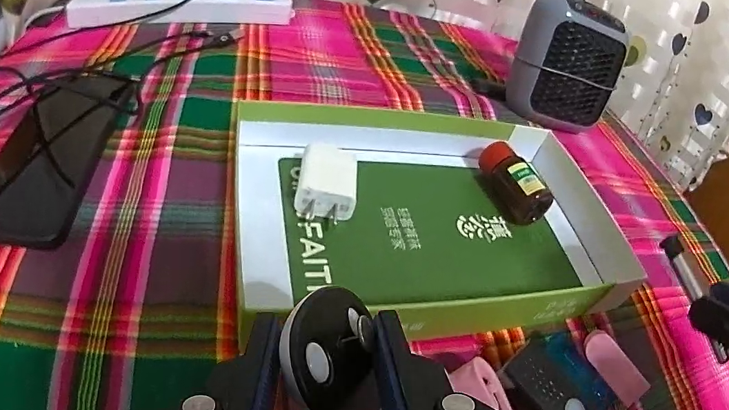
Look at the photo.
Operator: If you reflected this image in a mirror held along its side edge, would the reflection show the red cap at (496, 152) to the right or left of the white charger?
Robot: left
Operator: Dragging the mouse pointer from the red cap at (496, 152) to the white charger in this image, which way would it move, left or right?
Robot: left
